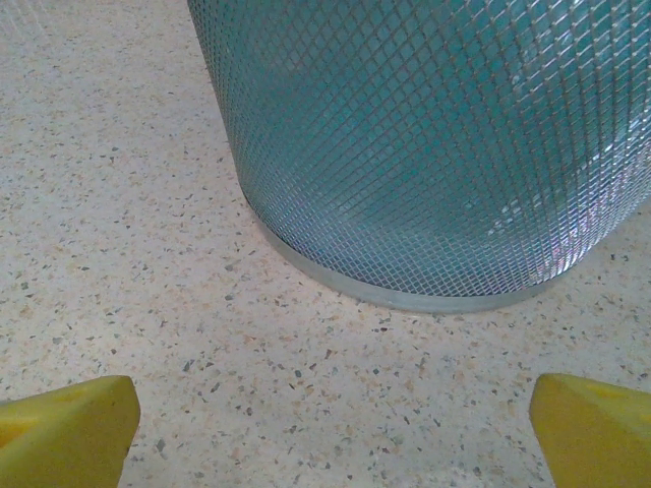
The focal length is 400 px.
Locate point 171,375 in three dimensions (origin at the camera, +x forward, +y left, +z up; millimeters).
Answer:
(168, 66, -54)

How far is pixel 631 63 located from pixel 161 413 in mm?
187

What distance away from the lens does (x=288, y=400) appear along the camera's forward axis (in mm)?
162

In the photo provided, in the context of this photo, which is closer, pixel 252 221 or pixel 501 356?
pixel 501 356

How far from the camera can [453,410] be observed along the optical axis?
16.0 centimetres

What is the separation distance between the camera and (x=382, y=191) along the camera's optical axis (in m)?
0.134

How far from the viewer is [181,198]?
0.758 ft

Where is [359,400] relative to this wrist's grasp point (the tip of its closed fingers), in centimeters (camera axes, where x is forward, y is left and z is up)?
(6.9, -1.2, -2.7)

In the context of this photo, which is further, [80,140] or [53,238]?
[80,140]

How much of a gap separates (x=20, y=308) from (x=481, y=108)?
214 millimetres

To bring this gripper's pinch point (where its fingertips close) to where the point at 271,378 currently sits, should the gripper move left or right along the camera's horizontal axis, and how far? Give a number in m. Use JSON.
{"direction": "left", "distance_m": 0.025}

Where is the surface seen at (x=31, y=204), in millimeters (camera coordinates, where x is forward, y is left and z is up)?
(228, 172, 25)

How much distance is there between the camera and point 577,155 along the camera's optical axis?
0.110 m

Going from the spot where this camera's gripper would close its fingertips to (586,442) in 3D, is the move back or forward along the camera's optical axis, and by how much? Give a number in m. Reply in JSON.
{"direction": "back", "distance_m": 0.018}

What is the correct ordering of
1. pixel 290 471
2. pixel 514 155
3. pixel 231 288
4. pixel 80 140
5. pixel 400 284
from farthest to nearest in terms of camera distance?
pixel 80 140 → pixel 231 288 → pixel 400 284 → pixel 290 471 → pixel 514 155

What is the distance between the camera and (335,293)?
0.633ft

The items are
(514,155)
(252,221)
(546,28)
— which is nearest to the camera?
(546,28)

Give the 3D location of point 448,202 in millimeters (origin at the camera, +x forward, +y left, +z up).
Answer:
(128, -39, 15)

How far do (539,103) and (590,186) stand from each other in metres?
0.042

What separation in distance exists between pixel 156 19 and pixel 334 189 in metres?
0.346

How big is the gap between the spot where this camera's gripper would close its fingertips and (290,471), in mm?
73

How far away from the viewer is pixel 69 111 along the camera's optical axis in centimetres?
28.5

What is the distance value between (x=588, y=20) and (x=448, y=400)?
0.136 meters

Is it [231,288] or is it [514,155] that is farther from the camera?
[231,288]

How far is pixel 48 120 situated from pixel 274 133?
231 millimetres

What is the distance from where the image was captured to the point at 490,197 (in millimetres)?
123

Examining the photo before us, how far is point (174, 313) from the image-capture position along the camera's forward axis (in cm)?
18.6
